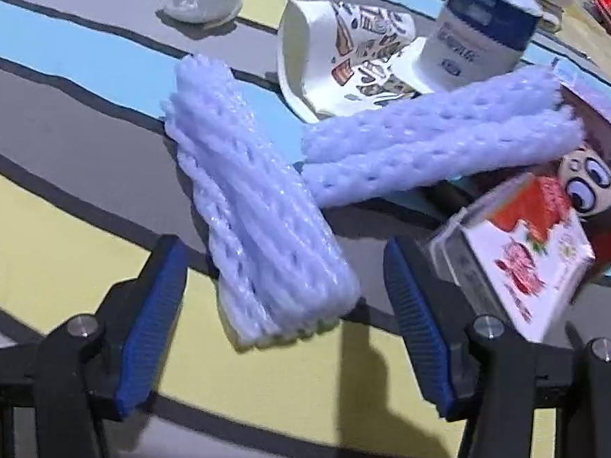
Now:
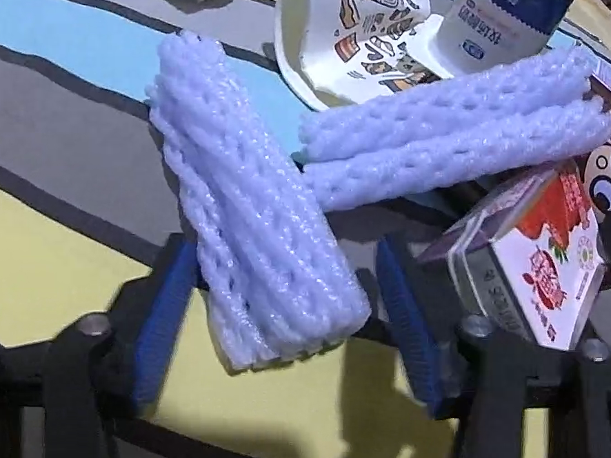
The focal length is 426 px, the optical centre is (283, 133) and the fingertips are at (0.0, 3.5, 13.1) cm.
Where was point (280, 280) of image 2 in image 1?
[285, 259]
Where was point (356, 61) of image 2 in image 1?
[352, 84]
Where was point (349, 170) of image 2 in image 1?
[341, 168]
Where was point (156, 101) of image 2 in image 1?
[171, 114]
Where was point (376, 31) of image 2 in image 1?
[367, 56]
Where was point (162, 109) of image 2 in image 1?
[177, 121]
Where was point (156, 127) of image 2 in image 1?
[171, 138]
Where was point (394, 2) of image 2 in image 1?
[382, 29]
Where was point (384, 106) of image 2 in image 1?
[372, 117]
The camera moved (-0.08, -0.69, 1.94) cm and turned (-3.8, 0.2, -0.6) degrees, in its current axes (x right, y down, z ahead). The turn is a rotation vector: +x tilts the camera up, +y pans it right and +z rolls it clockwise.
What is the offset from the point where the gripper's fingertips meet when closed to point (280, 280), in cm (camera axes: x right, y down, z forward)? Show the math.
Same point in image 1: (285, 259)
Lens distortion: small
Without the rotation = (285, 259) rotated by (3.8, -0.2, 0.6) degrees = (282, 229)
Disparity in y = 229 - 280 = -51 px
Pixels from centre = 229 - 133 = 96 px
Depth = (focal length * move down - pixels from centre * move ahead) / disparity = (426 * (-0.69) - 96 * 1.94) / (-51) = (-293.94 - 186.24) / (-51) = -480.18 / (-51) = 9.4 cm
Right of the camera: about -0.1 cm
Down from the camera: about 3.4 cm
From the fingertips = (right, down, depth) - fingertips = (-0.1, 3.4, 9.4) - (0.0, 3.5, 13.1) = (-0.1, -0.1, -3.7) cm
Between the fingers? maybe
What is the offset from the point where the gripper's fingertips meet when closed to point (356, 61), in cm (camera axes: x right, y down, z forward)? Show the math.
Same point in image 1: (352, 84)
Lens distortion: small
Without the rotation = (352, 84) rotated by (3.8, -0.2, 0.6) degrees = (352, 56)
Disparity in y = 56 - 61 = -5 px, too small to triangulate
Estimated depth: about 19.3 cm
Right of the camera = (x - centre x) * depth / focal length = (356 - 283) * 19.3 / 426 = 3.3 cm
Down from the camera = (y - centre y) * depth / focal length = (61 - 133) * 19.3 / 426 = -3.3 cm
From the fingertips = (right, down, depth) - fingertips = (3.3, -3.3, 19.3) - (0.0, 3.5, 13.1) = (3.3, -6.8, 6.2) cm
Between the fingers? no
